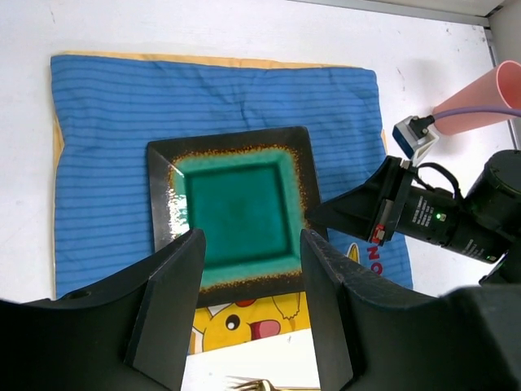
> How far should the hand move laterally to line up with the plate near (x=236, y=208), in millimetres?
28 left
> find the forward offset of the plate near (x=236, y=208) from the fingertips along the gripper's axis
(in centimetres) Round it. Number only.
17
